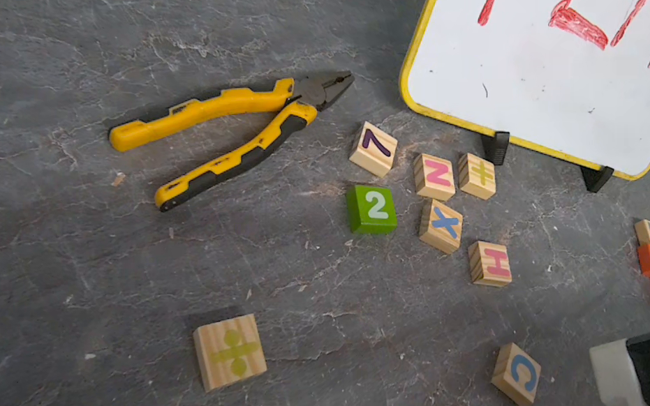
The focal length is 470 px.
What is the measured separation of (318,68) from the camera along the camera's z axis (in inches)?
15.02

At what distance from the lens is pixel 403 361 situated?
30.0 cm

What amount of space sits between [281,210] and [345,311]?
0.244 ft

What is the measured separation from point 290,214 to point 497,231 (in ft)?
0.617

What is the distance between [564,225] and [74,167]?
403 millimetres

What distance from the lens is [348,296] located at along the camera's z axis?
305 millimetres

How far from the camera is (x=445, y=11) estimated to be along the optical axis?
1.113 feet

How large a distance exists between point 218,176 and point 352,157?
103 mm

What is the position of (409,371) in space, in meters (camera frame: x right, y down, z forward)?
(0.057, 0.104, 0.299)

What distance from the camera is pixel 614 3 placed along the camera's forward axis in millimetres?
379

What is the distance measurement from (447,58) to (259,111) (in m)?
0.148

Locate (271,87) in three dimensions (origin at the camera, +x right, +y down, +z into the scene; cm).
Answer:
(-3.5, -7.8, 35.3)

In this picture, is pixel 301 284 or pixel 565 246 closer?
pixel 301 284

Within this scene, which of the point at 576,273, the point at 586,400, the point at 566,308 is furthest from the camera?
the point at 576,273

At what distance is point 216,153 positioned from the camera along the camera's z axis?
0.312 metres

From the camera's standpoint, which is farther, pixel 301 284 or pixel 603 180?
pixel 603 180

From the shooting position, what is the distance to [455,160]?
406mm

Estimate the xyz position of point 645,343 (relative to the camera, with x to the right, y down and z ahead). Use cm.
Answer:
(15.6, 6.4, 20.4)

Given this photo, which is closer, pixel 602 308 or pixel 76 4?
pixel 76 4

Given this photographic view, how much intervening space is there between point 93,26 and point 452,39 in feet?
0.788

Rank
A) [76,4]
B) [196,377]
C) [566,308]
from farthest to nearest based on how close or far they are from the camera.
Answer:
[566,308]
[76,4]
[196,377]

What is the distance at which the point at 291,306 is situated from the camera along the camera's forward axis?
287 millimetres

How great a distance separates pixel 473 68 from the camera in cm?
36.7
